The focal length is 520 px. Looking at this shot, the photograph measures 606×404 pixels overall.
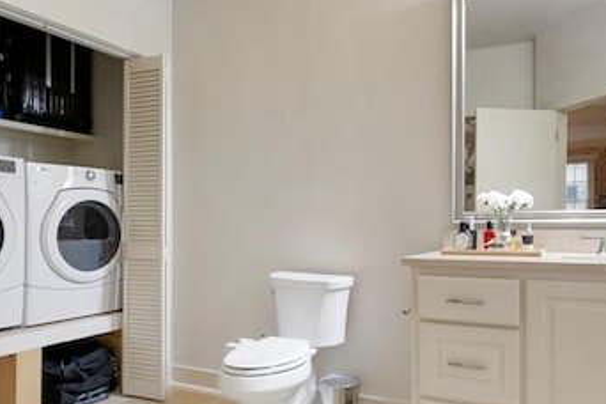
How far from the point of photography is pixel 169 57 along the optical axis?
3164mm

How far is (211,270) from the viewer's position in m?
3.01

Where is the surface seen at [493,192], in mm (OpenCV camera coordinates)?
(822, -39, 2173)

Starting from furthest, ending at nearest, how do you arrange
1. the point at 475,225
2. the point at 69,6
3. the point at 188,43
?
the point at 188,43, the point at 69,6, the point at 475,225

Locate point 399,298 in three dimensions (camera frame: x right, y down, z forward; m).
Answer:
(0.46, 0.46, 2.40)

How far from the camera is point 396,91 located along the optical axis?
96.9 inches

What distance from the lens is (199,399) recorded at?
9.39ft

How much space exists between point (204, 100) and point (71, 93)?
956mm

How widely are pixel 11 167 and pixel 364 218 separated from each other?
1.67 m

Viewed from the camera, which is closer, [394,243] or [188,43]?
[394,243]

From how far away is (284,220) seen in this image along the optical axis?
9.04 ft

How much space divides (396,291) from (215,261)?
3.65ft

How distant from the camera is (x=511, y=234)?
2119mm

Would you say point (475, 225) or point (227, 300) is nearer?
point (475, 225)

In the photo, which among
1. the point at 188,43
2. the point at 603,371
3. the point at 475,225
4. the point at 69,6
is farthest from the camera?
the point at 188,43

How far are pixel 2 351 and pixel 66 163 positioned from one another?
1567 millimetres

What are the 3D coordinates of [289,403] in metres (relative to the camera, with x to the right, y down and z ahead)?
(-0.05, 0.86, 2.15)

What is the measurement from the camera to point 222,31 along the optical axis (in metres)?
3.03

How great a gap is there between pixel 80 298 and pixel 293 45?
1739mm

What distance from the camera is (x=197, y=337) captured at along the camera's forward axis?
119 inches

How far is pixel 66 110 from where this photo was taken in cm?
334

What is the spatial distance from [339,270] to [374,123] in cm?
75
